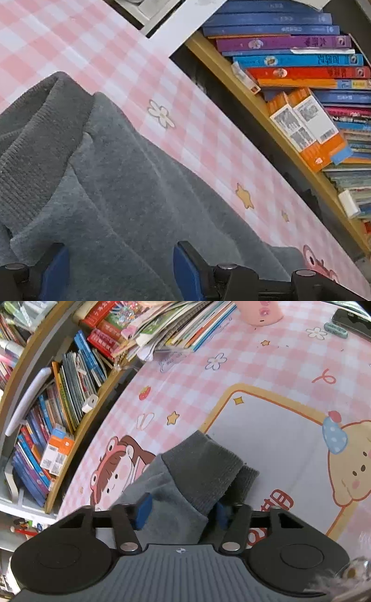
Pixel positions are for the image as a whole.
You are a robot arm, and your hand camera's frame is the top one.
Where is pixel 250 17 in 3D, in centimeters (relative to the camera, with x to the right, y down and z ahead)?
(11.0, -21.4, 55.2)

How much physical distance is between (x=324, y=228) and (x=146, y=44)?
1.484 feet

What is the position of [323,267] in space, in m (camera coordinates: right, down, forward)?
(0.223, 0.177, 0.518)

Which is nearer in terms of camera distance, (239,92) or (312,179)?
(239,92)

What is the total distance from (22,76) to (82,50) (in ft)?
0.34

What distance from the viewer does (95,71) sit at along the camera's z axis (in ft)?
1.12

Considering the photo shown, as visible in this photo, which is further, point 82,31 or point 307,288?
point 82,31

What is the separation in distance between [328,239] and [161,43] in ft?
1.48

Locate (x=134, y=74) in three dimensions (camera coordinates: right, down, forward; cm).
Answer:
(-5.7, -8.7, 40.2)

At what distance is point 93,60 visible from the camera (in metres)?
0.35

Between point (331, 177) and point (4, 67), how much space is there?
0.63 metres

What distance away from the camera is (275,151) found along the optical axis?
2.101ft

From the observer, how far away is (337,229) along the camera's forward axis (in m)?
0.76

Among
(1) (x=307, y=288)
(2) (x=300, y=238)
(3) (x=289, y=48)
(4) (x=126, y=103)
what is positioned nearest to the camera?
(1) (x=307, y=288)

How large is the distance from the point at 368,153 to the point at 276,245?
0.36 m

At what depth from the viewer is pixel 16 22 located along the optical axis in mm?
290

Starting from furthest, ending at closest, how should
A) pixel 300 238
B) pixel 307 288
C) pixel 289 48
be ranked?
1. pixel 289 48
2. pixel 300 238
3. pixel 307 288

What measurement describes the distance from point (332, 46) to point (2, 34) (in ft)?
1.66

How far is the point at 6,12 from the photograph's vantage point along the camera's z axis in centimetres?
28.8

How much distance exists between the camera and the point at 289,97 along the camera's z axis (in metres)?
0.59

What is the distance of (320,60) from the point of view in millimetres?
574

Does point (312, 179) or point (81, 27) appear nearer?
point (81, 27)

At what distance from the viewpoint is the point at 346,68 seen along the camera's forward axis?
579 millimetres
